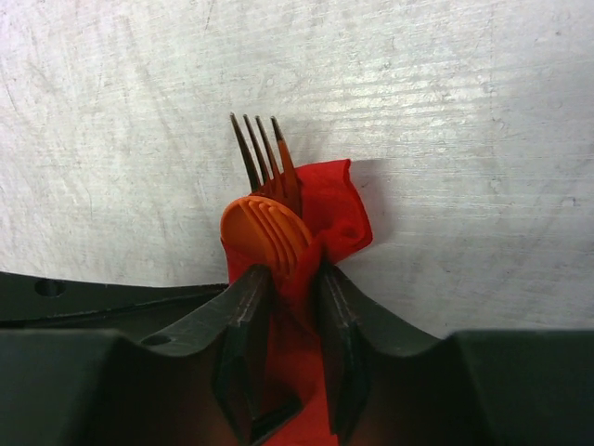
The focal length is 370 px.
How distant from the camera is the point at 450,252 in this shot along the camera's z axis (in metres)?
0.125

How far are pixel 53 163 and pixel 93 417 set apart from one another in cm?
26.3

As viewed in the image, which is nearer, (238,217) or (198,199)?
(238,217)

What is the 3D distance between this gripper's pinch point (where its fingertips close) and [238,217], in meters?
0.029

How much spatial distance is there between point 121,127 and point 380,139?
14.5 centimetres

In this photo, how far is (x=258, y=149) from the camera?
149mm

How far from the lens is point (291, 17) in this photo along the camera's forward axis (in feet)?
0.440

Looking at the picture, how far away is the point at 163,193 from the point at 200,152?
0.036 metres

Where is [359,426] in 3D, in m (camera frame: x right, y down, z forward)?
(0.012, 0.039, 0.069)

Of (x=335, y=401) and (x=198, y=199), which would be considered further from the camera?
(x=198, y=199)

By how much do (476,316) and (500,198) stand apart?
42 millimetres

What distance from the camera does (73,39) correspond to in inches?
7.92

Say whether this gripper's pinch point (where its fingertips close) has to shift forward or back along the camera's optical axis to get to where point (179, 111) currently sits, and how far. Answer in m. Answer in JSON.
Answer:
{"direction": "forward", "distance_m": 0.024}

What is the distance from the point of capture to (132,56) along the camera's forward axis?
0.594ft

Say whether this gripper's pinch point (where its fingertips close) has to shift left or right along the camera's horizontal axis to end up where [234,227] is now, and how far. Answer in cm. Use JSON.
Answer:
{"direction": "left", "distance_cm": 2.1}

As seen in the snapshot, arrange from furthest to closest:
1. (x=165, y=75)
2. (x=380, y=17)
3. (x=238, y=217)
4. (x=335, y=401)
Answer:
(x=165, y=75) → (x=238, y=217) → (x=380, y=17) → (x=335, y=401)

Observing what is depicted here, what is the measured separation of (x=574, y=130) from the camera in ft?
0.328

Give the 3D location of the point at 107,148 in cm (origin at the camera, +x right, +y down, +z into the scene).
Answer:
(-10.8, -4.2, 20.8)

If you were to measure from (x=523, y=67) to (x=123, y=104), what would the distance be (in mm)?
180

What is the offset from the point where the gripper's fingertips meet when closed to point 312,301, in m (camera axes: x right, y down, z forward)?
(0.009, 0.011, -0.014)

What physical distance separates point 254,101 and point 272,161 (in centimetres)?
2.8

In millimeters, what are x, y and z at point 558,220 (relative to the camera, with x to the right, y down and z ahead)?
(78, 0, 107)

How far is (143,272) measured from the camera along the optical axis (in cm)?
21.8

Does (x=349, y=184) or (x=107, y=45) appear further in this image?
(x=107, y=45)

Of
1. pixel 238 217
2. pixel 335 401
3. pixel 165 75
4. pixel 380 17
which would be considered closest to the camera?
pixel 335 401

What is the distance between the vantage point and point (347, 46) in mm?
126

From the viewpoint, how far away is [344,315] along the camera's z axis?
90mm
